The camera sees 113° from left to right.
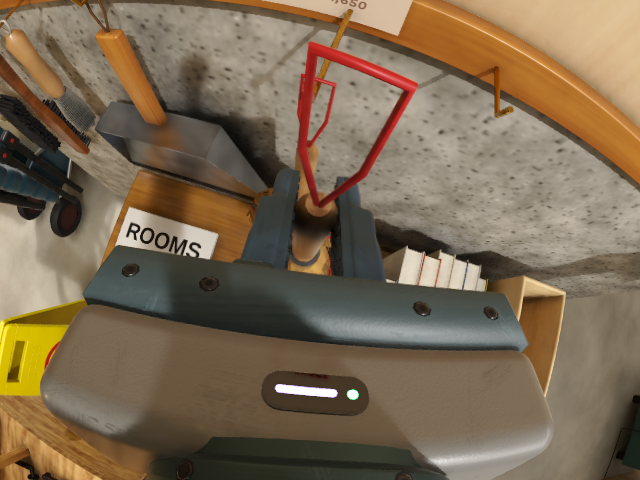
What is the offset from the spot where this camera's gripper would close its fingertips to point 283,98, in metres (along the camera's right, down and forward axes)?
(-0.038, -0.130, 0.170)

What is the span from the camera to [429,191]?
43.7cm

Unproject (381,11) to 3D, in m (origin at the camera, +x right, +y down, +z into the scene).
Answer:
(0.040, -0.148, 0.171)

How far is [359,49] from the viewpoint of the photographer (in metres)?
0.235

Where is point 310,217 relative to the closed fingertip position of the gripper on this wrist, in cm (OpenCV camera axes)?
(-0.2, 1.7, -3.9)

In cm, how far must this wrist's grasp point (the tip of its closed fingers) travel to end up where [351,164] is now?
28.8

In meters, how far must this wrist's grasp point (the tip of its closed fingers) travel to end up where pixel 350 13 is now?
0.125

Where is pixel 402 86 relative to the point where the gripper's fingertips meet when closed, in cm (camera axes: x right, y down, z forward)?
(1.6, 0.0, -11.3)

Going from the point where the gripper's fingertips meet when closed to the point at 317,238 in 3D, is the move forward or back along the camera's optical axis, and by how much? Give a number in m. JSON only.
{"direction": "back", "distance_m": 0.021}

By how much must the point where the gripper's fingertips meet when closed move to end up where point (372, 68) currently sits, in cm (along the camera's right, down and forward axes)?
(1.1, -0.3, -11.4)

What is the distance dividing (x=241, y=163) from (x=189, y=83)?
0.451 feet

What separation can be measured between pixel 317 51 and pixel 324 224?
0.082 meters

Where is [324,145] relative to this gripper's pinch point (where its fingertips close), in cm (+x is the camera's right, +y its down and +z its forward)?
(0.8, -9.7, 24.6)

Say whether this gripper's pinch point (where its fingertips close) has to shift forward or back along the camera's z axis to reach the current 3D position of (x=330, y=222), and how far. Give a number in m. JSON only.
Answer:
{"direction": "back", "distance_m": 0.034}

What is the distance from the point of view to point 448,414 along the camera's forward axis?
0.052 metres

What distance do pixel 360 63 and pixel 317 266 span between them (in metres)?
0.198

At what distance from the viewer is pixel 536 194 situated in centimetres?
34.0

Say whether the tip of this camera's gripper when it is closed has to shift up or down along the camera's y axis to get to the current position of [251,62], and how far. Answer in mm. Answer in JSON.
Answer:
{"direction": "up", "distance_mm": 151}

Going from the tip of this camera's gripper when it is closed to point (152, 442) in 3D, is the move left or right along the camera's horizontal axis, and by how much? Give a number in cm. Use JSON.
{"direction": "left", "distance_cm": 2.6}

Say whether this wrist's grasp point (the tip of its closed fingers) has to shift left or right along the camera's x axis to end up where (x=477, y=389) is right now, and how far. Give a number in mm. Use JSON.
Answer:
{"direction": "right", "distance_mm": 34}
